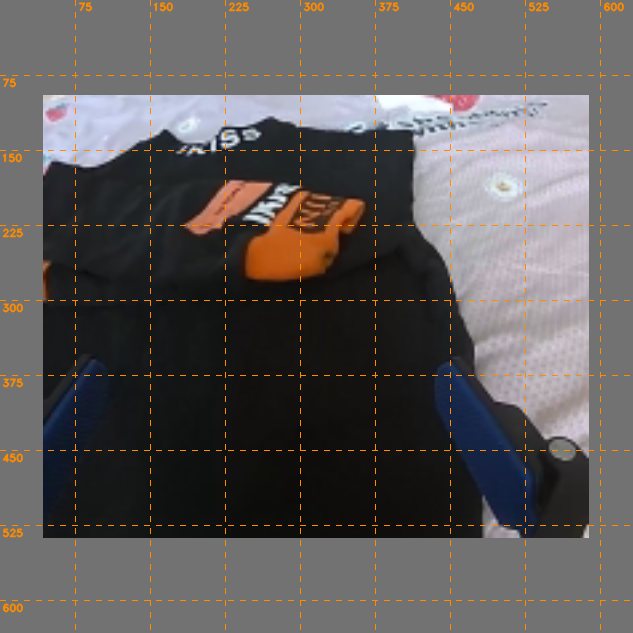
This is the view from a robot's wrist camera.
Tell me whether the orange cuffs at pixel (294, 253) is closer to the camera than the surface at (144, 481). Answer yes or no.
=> no
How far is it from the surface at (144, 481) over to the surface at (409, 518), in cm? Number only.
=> 11.5
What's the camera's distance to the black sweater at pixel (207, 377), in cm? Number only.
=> 20.2
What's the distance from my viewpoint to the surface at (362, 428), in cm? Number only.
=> 17.5
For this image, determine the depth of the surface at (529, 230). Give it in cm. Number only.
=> 25.7
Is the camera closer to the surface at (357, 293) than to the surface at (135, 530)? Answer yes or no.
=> no
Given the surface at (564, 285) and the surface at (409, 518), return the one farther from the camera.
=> surface at (564, 285)
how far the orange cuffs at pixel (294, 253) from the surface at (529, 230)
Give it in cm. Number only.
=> 16.8
